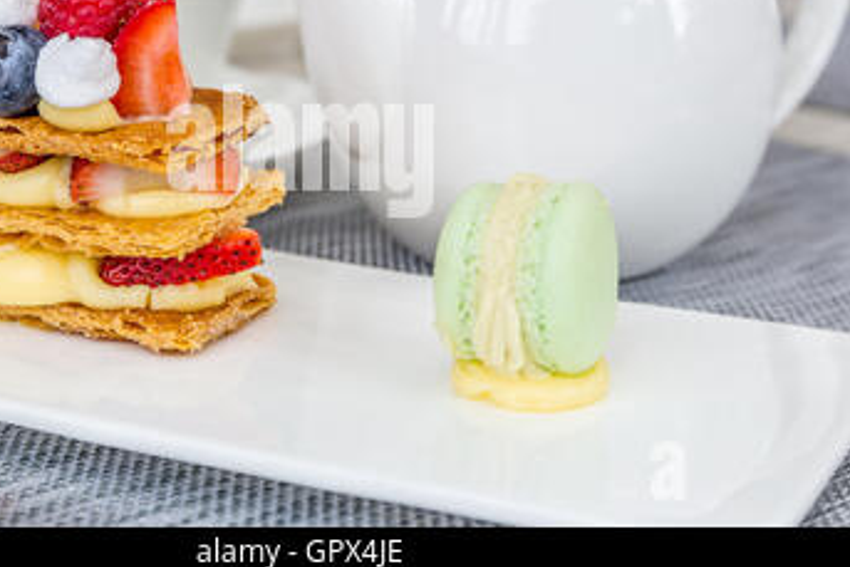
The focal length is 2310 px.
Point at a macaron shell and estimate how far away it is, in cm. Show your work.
Location: (568, 278)
Edge pixels: (563, 372), (573, 184)
Span in the image = √((573 - 563)² + (372 - 184)²) = 188 px
True span ≈ 4.0 cm
Depth = focal length × true span / span in the image = 2310 × 4.0 / 188 = 49.1 cm
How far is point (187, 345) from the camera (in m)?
0.52
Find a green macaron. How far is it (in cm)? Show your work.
Location: (534, 268)
Edge pixels: (454, 204), (608, 335)
Span in the image = √((608 - 454)² + (335 - 204)²) = 202 px
True span ≈ 4.3 cm
Depth = focal length × true span / span in the image = 2310 × 4.3 / 202 = 49.2 cm
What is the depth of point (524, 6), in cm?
56.7
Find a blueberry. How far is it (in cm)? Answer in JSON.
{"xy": [3, 70], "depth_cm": 52.6}
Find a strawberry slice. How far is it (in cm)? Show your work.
Location: (189, 266)
Edge pixels: (102, 278), (258, 248)
Span in the image = √((258 - 102)² + (278 - 248)²) = 159 px
True span ≈ 3.7 cm
Depth = focal length × true span / span in the image = 2310 × 3.7 / 159 = 53.8 cm
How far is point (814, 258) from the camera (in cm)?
62.6
